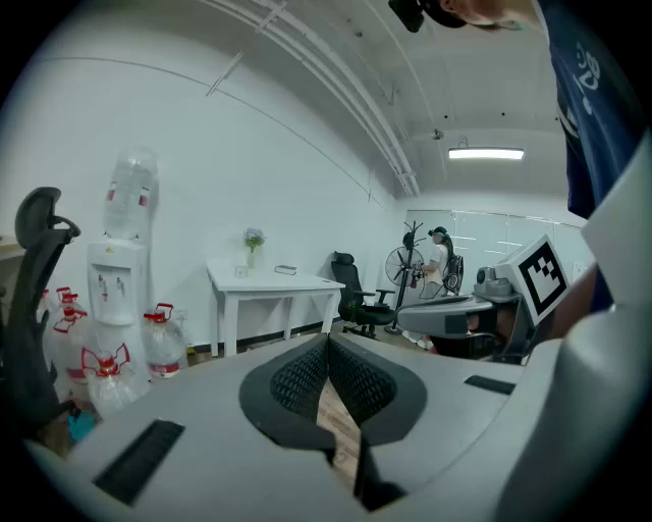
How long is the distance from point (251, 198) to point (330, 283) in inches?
39.74

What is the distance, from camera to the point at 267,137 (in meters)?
1.181

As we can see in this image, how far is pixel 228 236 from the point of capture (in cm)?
111.6

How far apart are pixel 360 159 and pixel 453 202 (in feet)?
8.319

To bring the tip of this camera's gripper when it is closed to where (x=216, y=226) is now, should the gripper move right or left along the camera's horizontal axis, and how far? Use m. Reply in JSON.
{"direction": "left", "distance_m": 0.874}

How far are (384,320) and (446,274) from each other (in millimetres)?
1124

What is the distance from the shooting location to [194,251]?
0.932m

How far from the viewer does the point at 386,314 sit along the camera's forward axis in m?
1.691

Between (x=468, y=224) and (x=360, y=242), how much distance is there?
8.770 ft

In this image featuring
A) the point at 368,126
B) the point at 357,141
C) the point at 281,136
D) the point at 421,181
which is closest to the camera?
the point at 281,136

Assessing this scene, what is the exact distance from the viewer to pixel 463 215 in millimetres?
2802

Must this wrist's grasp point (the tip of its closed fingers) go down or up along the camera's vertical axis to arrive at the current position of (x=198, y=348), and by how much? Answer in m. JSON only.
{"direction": "down", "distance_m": 0.697}

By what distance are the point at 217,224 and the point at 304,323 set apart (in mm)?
1508

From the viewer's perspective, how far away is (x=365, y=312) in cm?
169.8

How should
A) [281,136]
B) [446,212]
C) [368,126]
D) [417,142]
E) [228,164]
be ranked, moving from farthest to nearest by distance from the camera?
1. [446,212]
2. [417,142]
3. [368,126]
4. [281,136]
5. [228,164]

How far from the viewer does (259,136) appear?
1122 mm

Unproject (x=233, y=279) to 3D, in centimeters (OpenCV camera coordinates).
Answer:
(-49.7, 10.3, 73.8)

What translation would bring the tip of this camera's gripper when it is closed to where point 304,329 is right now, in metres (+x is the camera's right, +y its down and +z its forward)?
(-0.317, 0.863, 1.804)

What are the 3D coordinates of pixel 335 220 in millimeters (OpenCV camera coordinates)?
(112, -550, 2076)

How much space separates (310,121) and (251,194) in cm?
124.2

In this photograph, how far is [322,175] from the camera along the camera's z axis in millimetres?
1778

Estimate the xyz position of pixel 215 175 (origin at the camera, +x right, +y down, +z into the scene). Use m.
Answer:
(-0.871, -0.659, 0.949)

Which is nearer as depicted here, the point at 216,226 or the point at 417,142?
the point at 216,226

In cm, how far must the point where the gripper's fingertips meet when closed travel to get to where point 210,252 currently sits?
130.1

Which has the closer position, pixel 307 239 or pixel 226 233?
pixel 226 233

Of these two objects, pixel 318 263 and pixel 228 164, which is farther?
pixel 318 263

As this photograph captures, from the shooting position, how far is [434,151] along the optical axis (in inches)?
103.52
